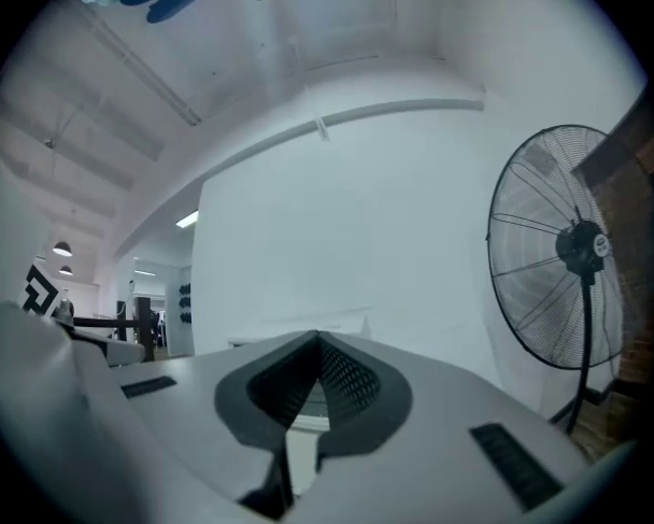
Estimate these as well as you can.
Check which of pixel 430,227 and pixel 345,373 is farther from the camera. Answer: pixel 430,227
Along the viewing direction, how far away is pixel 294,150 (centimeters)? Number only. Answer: 84.6
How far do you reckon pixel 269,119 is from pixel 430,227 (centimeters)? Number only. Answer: 127.6
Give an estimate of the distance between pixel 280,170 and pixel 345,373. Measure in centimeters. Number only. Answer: 99.7
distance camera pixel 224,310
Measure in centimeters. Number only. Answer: 74.1
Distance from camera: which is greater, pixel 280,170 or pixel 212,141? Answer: pixel 212,141
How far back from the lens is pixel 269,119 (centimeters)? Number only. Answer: 90.9
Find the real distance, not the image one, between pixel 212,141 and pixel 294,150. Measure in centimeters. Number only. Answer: 95.8
